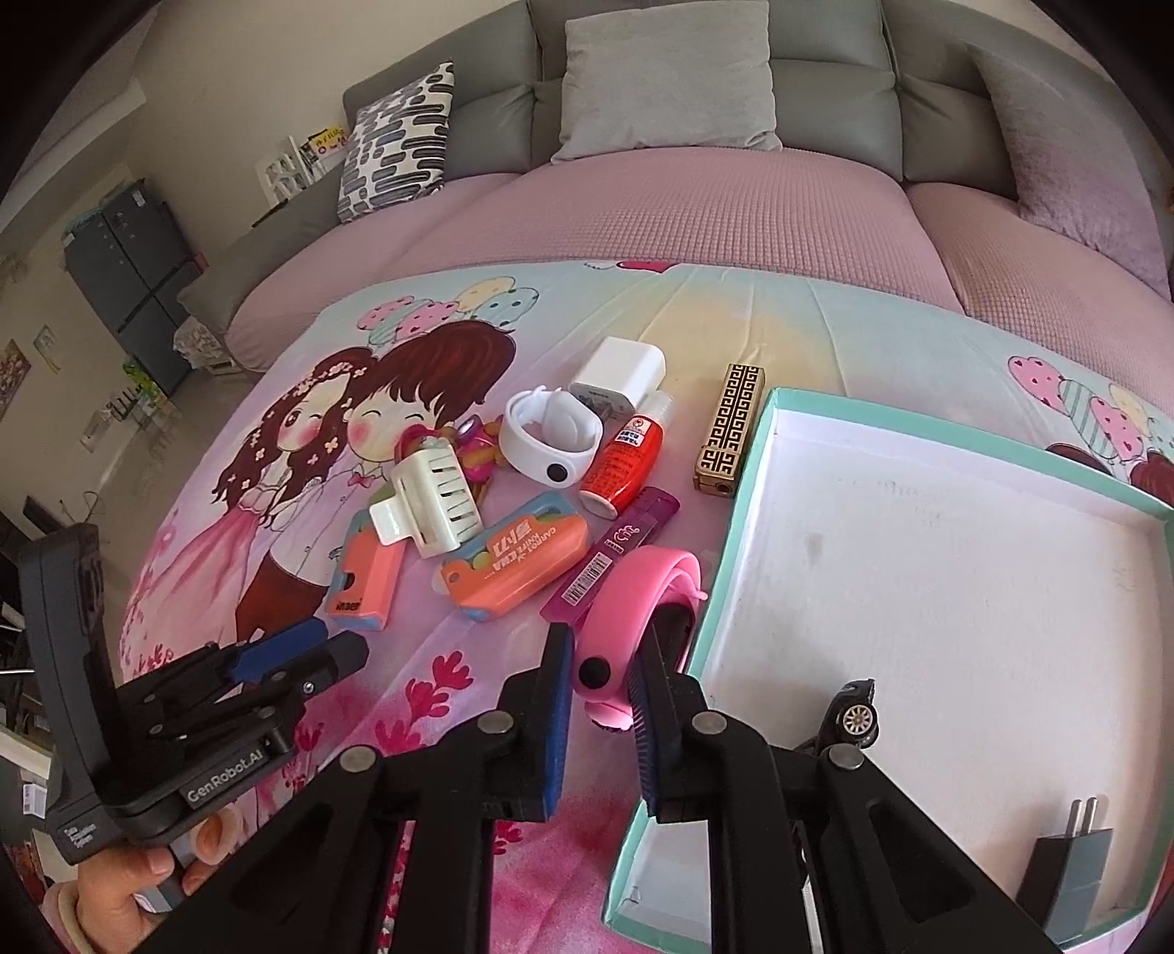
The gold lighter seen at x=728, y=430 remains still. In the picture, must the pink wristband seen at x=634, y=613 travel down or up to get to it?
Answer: up
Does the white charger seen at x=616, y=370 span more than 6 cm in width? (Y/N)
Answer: N
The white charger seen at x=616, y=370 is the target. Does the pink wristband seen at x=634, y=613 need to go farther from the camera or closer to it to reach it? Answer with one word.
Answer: farther
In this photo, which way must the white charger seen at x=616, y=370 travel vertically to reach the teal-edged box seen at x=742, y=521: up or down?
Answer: down
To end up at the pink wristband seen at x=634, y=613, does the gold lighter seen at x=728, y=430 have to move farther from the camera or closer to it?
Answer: closer
